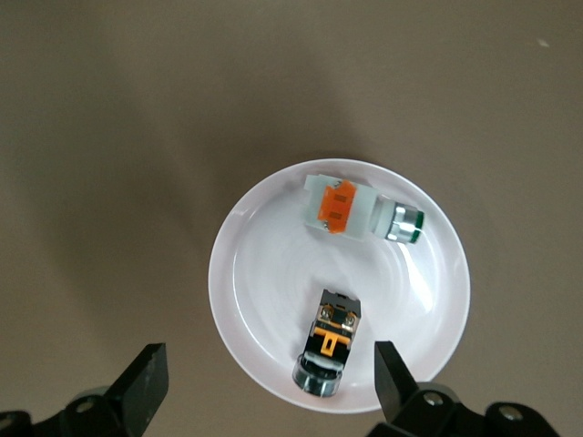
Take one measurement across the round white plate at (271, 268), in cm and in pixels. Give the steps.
Physical size: about 18.5 cm
Opposite edges: (227, 346), (449, 221)
Size in the image = sqrt((449 - 227)^2 + (346 - 221)^2) = 255 px
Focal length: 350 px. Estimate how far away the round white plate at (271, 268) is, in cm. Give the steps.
Depth = focal length * physical size / size in the image = 350 * 18.5 / 255 = 25.4 cm
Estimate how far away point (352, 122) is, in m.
0.26
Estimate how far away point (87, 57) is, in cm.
28.2
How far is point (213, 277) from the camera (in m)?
0.27
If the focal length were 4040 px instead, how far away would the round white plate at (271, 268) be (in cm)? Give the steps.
Depth = focal length * physical size / size in the image = 4040 * 18.5 / 255 = 293.1 cm
